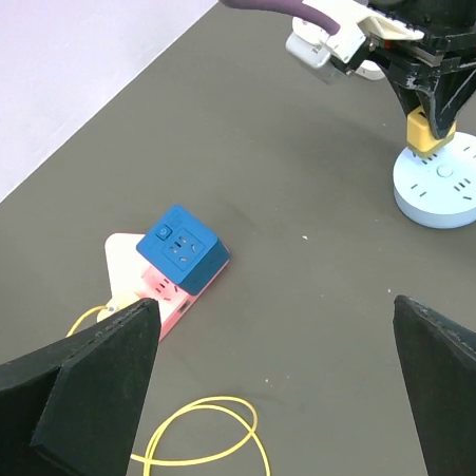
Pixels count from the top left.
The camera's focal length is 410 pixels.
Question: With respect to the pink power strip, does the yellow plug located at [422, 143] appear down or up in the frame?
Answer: Up

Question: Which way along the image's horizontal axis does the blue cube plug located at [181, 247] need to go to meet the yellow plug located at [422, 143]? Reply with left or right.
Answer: Right

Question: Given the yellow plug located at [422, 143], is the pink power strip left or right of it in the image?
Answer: Left

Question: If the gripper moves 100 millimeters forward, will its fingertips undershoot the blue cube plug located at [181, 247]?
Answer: Yep

